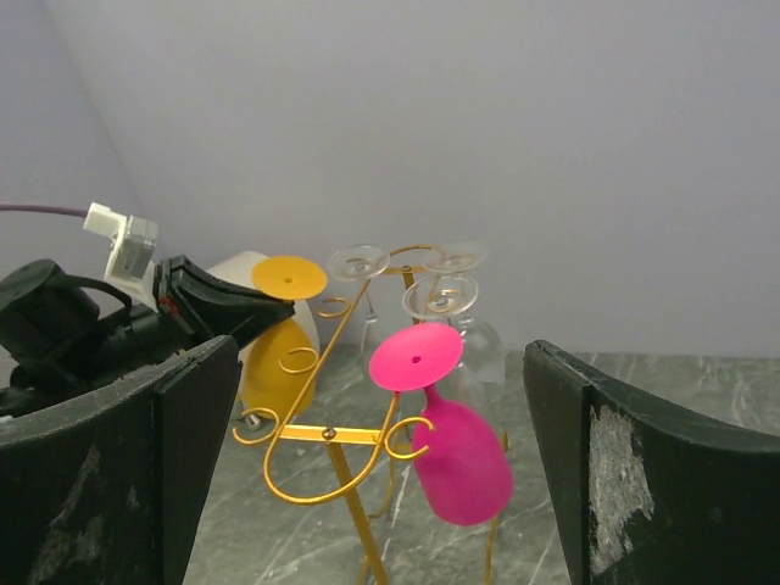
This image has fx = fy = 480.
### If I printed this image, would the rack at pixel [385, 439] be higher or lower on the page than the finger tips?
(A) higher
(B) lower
(B) lower

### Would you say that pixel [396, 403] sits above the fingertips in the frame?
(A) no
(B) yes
(A) no

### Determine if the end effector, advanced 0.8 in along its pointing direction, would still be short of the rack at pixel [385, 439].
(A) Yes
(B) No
(A) Yes

